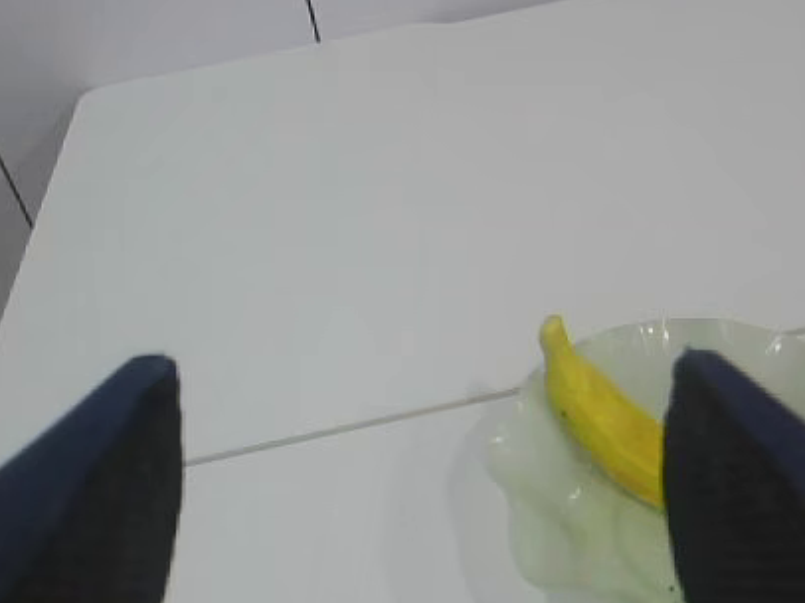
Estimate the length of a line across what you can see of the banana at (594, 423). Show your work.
True span ≈ 3.7 cm
Edges: (577, 440), (624, 395)
Apparent span = √((624 − 577)² + (440 − 395)²) = 65 px
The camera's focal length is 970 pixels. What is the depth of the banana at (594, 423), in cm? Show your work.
Depth = focal length × true span / apparent span = 970 × 3.7 / 65 = 55.2 cm
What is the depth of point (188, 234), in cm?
86.6
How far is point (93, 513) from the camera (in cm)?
9.1
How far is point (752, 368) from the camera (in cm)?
57.0
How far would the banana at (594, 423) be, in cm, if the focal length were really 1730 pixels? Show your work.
Depth = focal length × true span / apparent span = 1730 × 3.7 / 65 = 98.5 cm
